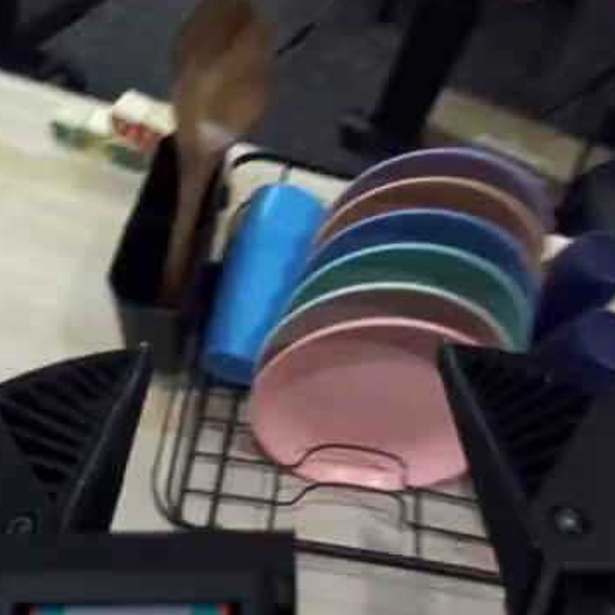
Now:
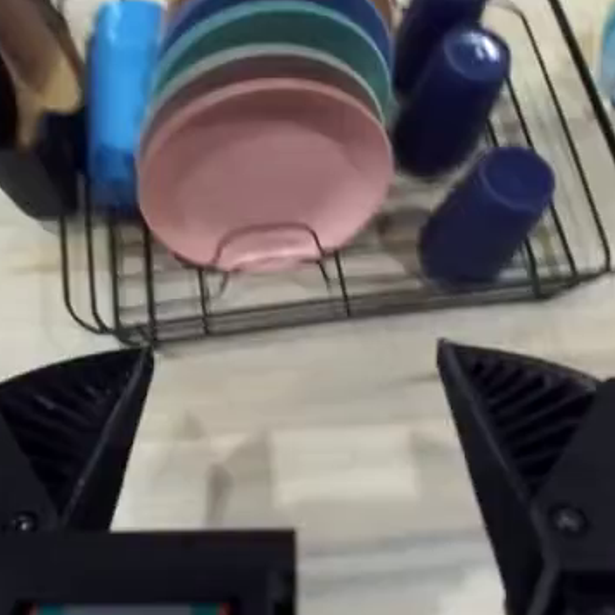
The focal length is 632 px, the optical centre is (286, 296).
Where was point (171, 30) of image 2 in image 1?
[336, 242]
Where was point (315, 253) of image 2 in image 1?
[399, 486]
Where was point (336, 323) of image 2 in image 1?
[398, 570]
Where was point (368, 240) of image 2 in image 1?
[451, 485]
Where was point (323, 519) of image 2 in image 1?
out of view
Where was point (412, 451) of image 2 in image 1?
out of view
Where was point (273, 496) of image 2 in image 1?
out of view
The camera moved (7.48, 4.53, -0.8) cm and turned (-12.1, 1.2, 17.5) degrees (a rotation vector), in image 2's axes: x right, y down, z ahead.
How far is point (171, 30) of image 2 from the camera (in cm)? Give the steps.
Match in image 1: (336, 242)
Lens distortion: small
Corrected for the turn = (336, 242) rotated by (12.1, -1.2, -17.5) degrees = (285, 94)
Shift in x = 285 - 171 = 114 px
Pixels from centre = 285 - 286 = -1 px
Depth = (focal length * move right - pixels from centre * move ahead) / shift = (632 * 7.48 - (-1) * (-0.8)) / 114 = (4727.36 - 0.8) / 114 = 4726.56 / 114 = 41.5 cm
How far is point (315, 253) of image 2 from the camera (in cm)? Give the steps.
Match in image 1: (399, 486)
Lens distortion: small
Corrected for the turn = (399, 486) rotated by (12.1, -1.2, -17.5) degrees = (412, 310)
Shift in x = 412 - 315 = 97 px
Pixels from centre = 412 - 286 = 126 px
Depth = (focal length * move right - pixels from centre * move ahead) / shift = (632 * 7.48 - 126 * (-0.8)) / 97 = (4727.36 - (-100.8)) / 97 = 4828.16 / 97 = 49.8 cm
